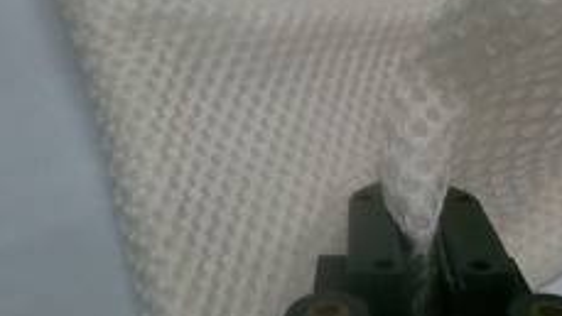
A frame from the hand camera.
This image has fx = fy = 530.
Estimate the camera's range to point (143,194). 11.0 cm
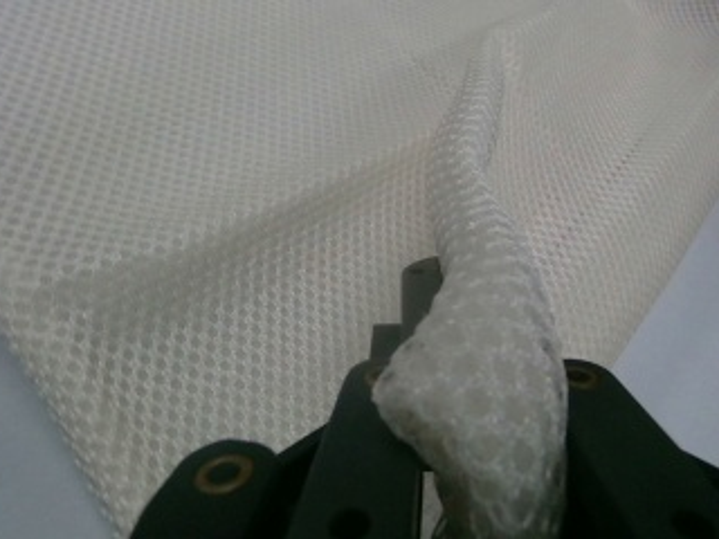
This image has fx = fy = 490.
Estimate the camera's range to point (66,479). 11.0 cm
